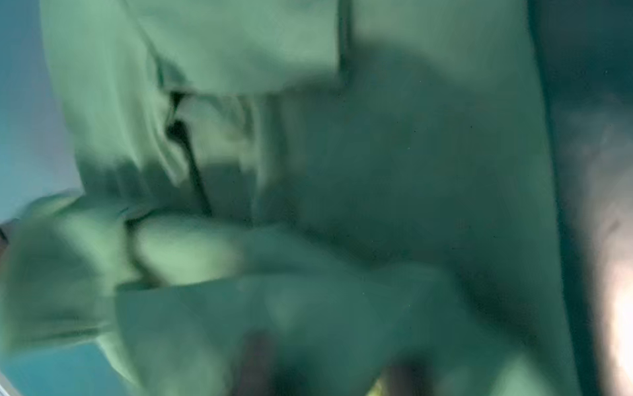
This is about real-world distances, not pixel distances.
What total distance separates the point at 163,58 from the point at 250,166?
0.053 meters

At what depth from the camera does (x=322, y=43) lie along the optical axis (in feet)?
0.415

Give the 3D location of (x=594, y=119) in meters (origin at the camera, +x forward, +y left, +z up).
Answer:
(0.114, -0.072, 0.019)

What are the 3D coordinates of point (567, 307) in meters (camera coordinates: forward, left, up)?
(0.139, -0.073, -0.028)

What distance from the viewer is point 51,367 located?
17.74 inches

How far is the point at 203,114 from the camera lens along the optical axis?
17.4cm

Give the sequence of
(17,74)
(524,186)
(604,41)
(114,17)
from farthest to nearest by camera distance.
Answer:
(17,74)
(114,17)
(524,186)
(604,41)

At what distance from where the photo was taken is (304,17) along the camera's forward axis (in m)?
0.125

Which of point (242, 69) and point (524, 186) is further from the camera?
point (242, 69)

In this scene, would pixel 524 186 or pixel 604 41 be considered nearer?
pixel 604 41

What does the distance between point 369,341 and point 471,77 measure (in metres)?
0.069

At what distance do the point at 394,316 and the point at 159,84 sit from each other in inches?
4.82

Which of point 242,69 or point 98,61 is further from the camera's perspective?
point 98,61

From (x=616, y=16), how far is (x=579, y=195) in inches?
1.77

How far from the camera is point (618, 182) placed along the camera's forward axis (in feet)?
0.387

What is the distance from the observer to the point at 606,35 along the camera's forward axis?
10.5cm

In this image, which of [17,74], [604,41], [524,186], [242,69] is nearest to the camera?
[604,41]

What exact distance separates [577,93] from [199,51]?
12.0 cm

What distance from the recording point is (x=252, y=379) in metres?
0.084

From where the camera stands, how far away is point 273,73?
0.142 m

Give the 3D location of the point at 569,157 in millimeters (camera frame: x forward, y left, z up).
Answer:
(121, -68, 11)

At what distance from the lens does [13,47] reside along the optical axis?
284 mm

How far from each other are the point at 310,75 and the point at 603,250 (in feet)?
0.307
